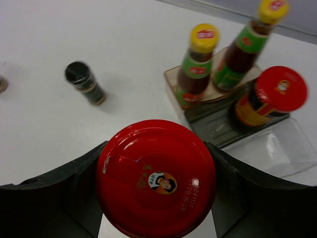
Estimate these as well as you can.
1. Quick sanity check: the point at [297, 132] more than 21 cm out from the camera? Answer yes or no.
yes
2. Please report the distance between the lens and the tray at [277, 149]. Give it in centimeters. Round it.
It's 36 cm away.
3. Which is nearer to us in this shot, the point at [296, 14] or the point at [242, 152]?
Going with the point at [242, 152].
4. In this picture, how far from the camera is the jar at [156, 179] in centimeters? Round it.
It's about 10 cm away.
